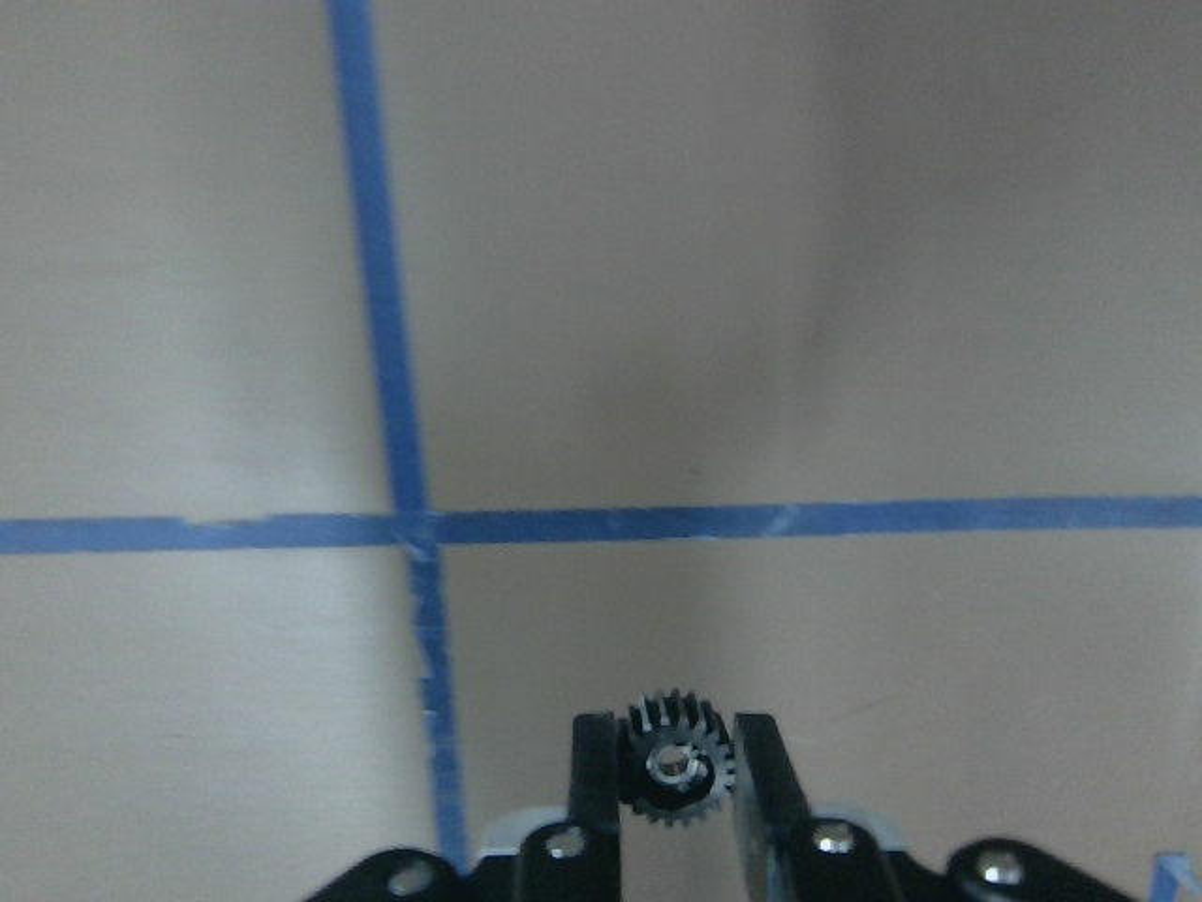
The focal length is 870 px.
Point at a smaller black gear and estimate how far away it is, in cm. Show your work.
Location: (673, 746)
Edges: (620, 758), (733, 758)
Size in pixels = 733 − 620 = 113 px
Actual size ≈ 1.8 cm
Distance from the camera = focal length × actual size / size in pixels = 870 × 1.8 / 113 = 13.9 cm
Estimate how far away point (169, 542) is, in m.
0.243
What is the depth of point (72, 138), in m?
0.212
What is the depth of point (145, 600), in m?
0.248
